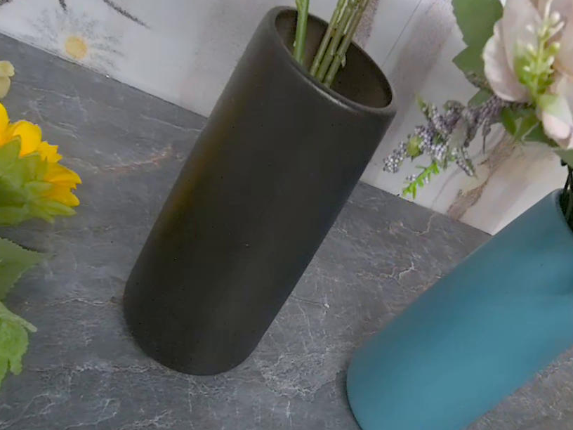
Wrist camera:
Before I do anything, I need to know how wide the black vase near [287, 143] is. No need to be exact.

78 mm

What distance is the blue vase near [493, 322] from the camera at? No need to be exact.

282 mm

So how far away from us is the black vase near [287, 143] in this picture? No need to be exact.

208 mm

